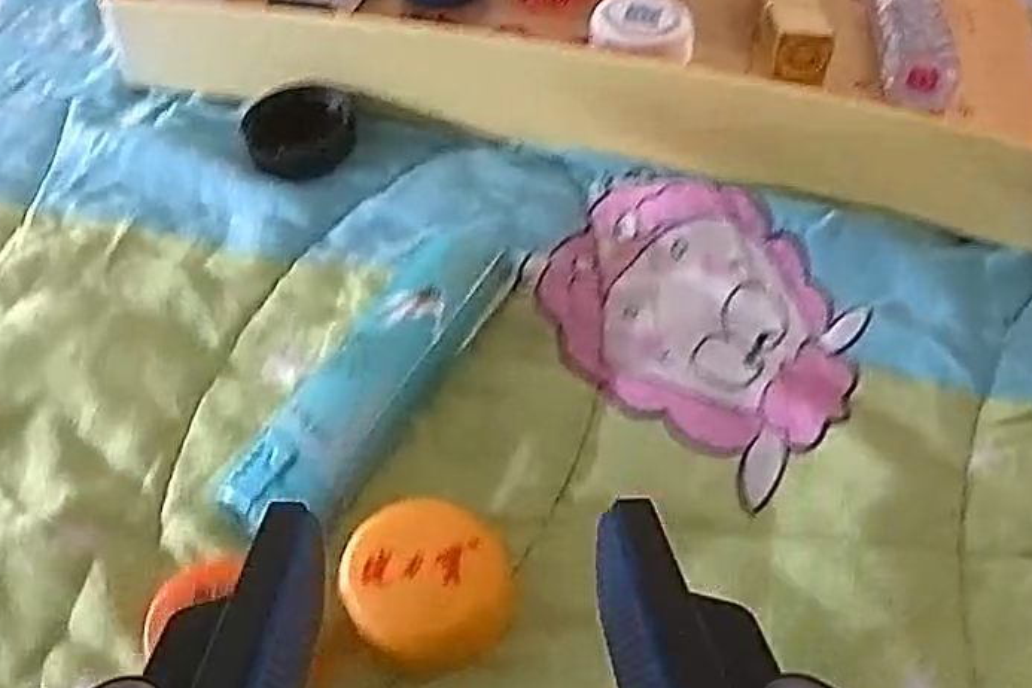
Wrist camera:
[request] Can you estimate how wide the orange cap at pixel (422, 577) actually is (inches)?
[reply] 1.1 inches.
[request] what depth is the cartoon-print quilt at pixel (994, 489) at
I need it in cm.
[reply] 16.2 centimeters.
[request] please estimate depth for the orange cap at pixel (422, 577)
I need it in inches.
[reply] 5.8 inches.
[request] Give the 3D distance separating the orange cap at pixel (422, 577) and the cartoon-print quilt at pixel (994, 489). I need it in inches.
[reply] 4.6 inches.
